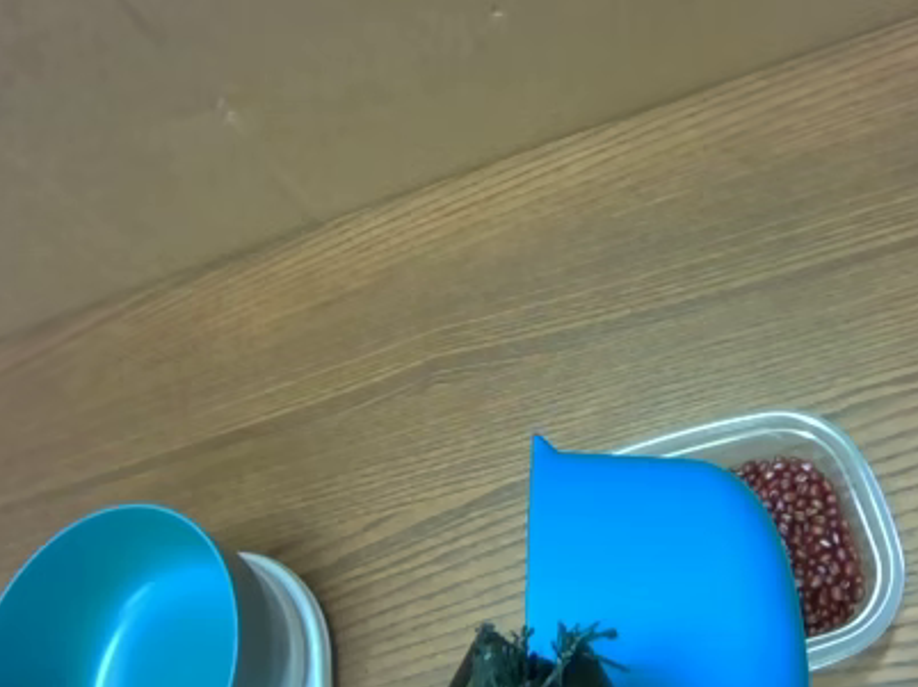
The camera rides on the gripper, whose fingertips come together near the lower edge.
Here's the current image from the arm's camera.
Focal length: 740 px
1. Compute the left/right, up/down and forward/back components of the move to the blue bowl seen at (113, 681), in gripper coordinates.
26.0 cm to the left, 25.7 cm down, 25.3 cm forward
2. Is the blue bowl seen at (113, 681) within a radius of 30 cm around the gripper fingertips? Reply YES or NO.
NO
